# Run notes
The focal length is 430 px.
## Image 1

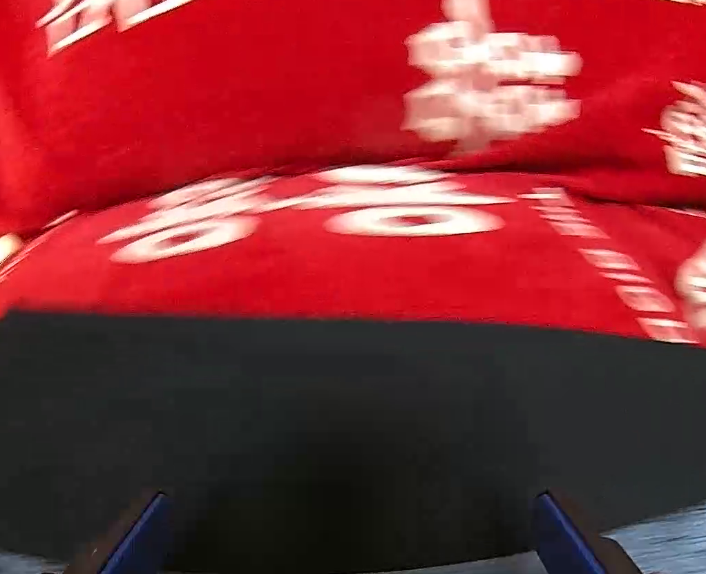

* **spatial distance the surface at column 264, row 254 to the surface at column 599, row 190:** 38cm
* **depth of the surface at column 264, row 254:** 34cm
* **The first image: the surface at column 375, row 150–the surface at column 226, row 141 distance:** 16cm
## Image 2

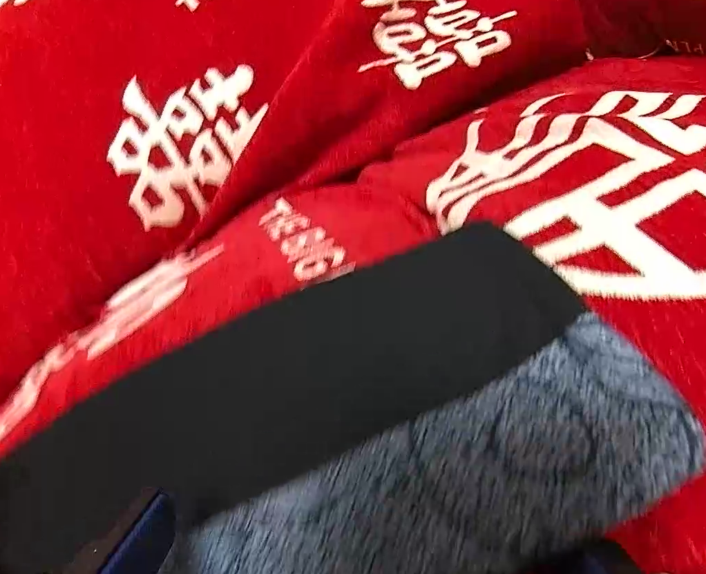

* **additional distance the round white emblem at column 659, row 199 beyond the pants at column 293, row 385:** 3cm
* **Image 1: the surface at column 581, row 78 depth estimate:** 40cm
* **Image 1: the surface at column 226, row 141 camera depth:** 43cm
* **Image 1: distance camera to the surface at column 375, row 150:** 44cm
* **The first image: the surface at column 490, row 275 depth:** 30cm
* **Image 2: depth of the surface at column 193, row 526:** 11cm
